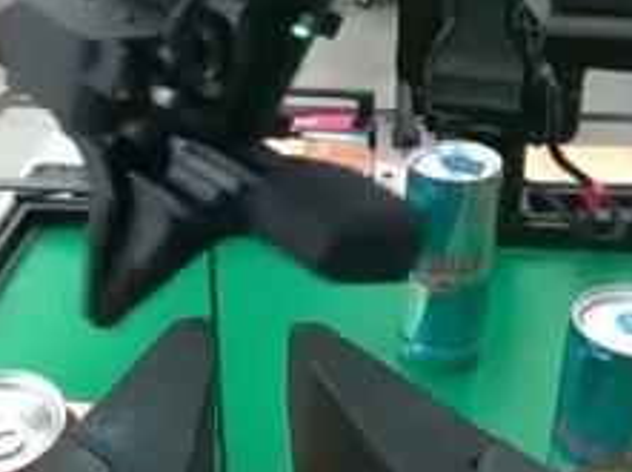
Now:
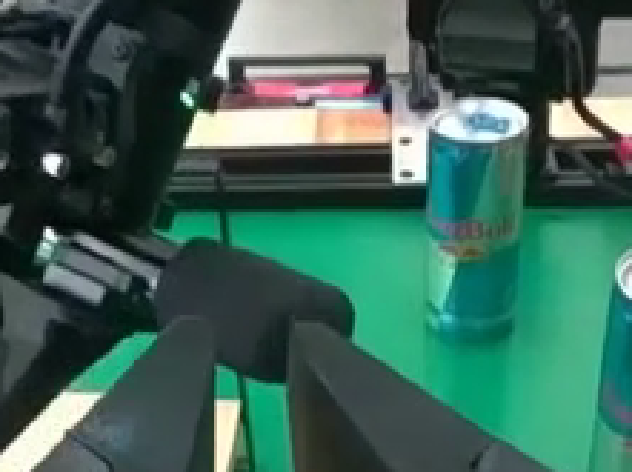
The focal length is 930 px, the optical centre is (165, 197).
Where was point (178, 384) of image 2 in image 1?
on the gripper
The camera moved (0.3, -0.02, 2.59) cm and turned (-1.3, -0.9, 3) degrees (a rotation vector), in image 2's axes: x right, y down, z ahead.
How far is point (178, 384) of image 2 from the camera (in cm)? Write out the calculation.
In image 1: it moves with the camera, so can't triangulate
Estimated depth ≈ 8.5 cm
